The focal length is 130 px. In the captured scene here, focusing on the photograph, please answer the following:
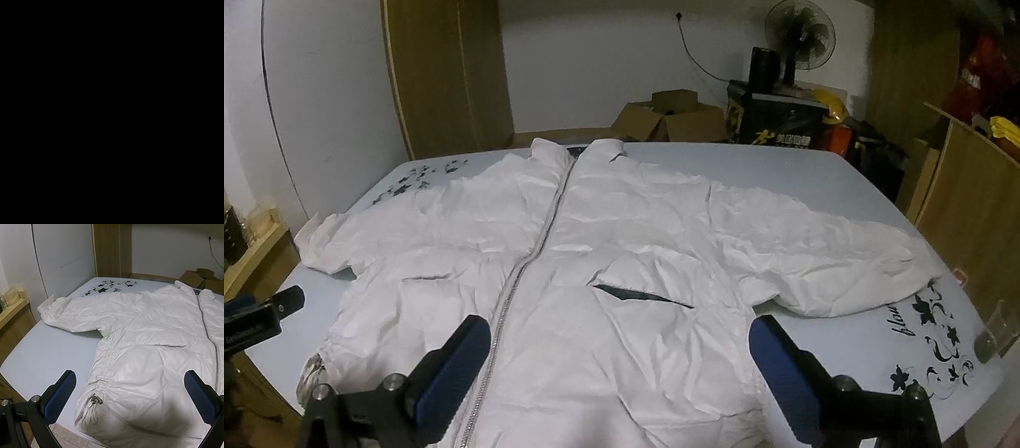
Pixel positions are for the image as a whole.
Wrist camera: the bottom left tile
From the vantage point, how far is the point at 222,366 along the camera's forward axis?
18.7 cm

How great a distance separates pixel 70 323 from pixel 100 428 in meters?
0.296

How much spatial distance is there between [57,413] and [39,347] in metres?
0.318

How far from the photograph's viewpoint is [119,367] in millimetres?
233

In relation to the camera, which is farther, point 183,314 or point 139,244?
point 139,244

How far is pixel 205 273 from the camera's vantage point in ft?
3.628

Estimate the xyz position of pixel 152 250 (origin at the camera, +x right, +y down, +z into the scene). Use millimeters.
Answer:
(506, -1169, 1417)

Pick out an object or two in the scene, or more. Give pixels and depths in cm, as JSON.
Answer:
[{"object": "pale table", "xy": [48, 351], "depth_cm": 32.0}]

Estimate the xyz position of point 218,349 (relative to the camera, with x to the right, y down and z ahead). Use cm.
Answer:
(23.5, 3.3, 21.5)

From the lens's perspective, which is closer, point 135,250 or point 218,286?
point 218,286

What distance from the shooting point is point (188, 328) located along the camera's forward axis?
30.1cm

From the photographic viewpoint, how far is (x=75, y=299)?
497 millimetres

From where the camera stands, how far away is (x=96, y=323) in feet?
1.054

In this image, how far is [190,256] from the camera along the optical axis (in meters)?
1.231

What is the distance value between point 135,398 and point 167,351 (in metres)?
0.117

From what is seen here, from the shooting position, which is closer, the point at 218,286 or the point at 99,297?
the point at 99,297

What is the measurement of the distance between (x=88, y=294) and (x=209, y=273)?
1497 millimetres

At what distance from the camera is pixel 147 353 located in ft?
0.794
